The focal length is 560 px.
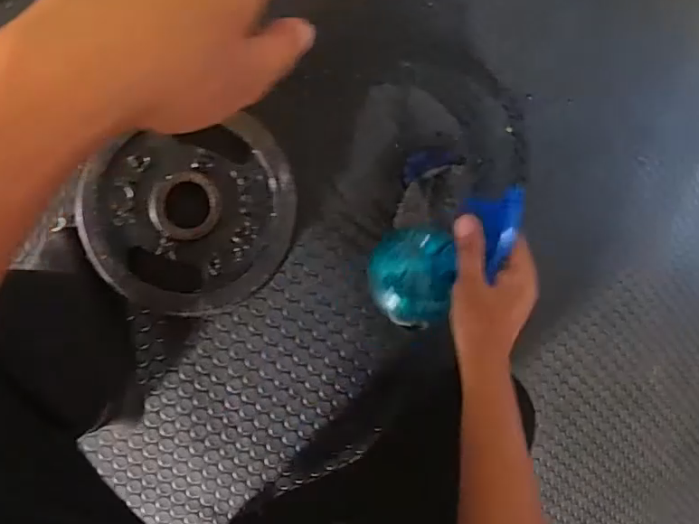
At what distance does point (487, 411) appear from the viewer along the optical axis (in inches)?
17.74

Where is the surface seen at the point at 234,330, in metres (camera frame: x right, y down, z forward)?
(-0.135, 0.082, 0.651)

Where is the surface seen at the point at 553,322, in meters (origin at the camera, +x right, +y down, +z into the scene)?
(0.296, 0.084, 0.764)

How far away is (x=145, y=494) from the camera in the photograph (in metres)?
0.647

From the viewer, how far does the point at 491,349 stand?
46.5 cm

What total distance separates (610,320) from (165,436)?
2.179 ft

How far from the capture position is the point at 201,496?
66.7 cm

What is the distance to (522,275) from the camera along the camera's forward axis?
1.594ft

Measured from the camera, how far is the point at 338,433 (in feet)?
2.313

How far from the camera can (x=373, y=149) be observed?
671 mm

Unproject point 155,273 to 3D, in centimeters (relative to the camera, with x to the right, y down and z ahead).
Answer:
(-21.0, 1.2, 58.1)

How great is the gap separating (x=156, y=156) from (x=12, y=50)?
44.6 centimetres

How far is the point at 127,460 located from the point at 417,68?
618 mm

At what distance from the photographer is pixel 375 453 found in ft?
2.131

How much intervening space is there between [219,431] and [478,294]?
14.88 inches

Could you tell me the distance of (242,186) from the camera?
23.39 inches
